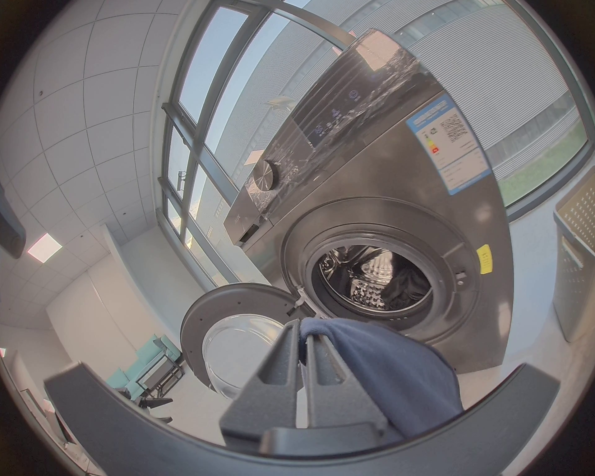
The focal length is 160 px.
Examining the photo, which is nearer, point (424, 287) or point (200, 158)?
point (424, 287)

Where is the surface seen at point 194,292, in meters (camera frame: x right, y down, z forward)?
(-2.409, 1.269, 3.281)

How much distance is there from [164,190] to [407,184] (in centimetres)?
353.8

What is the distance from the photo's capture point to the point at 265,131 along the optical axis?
106.6cm

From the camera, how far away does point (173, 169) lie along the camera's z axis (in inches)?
82.42

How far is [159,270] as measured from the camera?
3002 millimetres

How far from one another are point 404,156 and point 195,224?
10.131 feet

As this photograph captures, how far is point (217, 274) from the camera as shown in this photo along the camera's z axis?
3.06 m

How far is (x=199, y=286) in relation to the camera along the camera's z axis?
340.4 centimetres

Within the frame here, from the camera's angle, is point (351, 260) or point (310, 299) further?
point (351, 260)

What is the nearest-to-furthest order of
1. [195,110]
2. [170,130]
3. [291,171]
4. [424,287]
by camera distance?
[291,171] → [424,287] → [195,110] → [170,130]

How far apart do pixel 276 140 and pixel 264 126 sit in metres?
1.05

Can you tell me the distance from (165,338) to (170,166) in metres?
3.03

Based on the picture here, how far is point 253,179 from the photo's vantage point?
0.30 m

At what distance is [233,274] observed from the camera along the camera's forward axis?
2.73 meters

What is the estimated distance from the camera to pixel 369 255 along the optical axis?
613 millimetres

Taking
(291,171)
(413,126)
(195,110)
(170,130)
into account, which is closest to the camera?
(413,126)

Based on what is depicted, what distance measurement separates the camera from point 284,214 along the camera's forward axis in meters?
0.33

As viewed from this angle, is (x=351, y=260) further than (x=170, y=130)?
No

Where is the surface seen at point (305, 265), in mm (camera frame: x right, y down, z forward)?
(19, 66, 385)

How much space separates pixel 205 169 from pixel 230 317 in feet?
5.09

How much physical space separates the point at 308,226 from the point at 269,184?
0.11 metres

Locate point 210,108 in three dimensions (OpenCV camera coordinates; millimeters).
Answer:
(-814, -1212, 1142)
